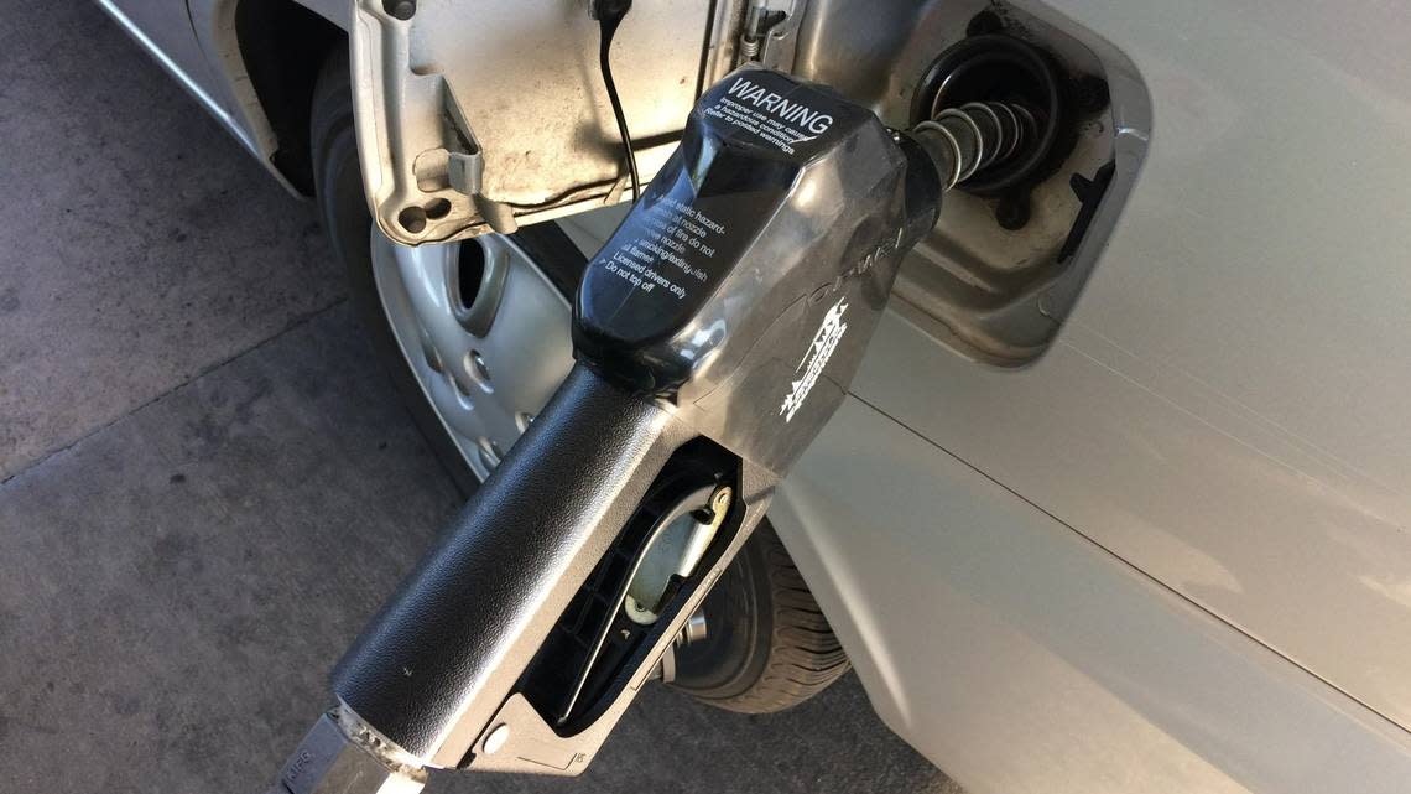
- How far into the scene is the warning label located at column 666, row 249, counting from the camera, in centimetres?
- Around 77.9 cm.
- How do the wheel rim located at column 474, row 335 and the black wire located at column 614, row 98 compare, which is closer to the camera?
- I'd say the black wire.
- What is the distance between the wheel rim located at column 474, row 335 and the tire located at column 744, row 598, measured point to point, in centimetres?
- It's about 28.5 cm.
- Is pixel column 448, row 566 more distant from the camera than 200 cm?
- No.
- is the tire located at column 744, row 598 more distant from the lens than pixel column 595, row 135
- Yes.
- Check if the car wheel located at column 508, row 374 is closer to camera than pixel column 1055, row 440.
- No.
